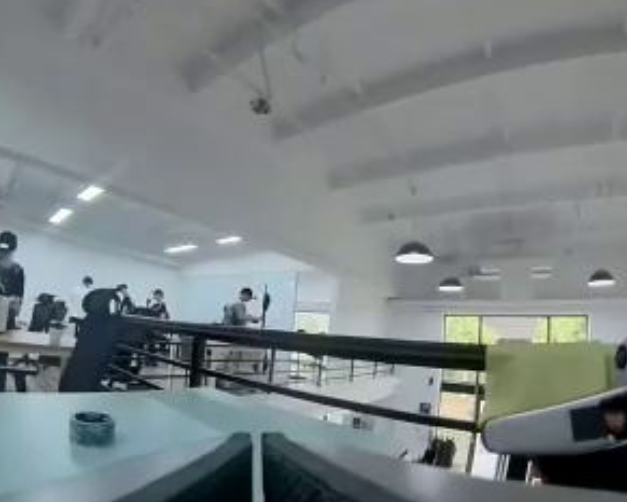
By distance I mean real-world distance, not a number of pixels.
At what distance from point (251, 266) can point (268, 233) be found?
1.131 meters

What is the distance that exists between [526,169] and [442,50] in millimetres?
2409

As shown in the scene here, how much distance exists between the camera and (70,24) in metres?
2.032

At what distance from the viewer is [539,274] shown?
564.4 cm

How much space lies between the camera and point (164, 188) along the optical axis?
117.60 inches

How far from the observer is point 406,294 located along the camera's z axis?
20.030ft

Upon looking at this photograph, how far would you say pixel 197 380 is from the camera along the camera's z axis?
148.3cm

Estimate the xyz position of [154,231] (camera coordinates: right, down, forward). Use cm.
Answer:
(-265.4, -36.3, 504.1)

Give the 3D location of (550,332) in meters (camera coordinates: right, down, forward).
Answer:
(4.404, 1.397, 5.414)

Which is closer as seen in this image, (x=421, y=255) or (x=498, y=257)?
(x=421, y=255)

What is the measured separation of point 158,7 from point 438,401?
8.427 meters

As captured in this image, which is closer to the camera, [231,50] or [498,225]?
[231,50]

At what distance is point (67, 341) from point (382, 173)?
15.081ft

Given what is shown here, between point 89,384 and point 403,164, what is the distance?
4.750 meters

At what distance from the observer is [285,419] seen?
90.2cm

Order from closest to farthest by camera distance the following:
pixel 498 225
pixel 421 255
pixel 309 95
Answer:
pixel 309 95, pixel 421 255, pixel 498 225

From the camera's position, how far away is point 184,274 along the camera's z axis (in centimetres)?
543.0

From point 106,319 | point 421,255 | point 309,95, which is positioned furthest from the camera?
point 421,255

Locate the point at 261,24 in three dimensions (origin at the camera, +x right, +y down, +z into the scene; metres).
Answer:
(-0.400, -2.085, 2.674)

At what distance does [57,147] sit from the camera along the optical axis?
6.910ft

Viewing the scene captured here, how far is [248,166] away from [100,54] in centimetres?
213.5

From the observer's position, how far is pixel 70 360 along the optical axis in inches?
53.22

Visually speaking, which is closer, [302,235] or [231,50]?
[231,50]
